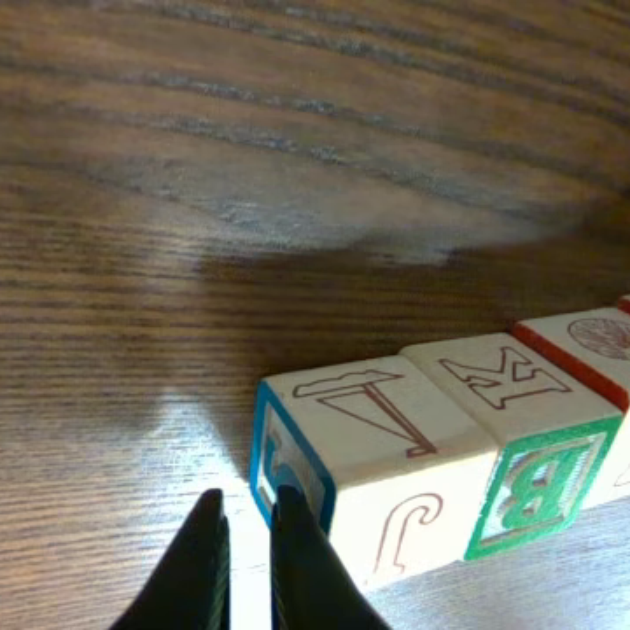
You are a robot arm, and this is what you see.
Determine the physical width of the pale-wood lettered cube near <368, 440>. Roughly 46 millimeters.
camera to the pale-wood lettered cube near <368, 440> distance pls Roughly 91 millimeters.
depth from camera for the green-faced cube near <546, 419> Roughly 99 millimeters.
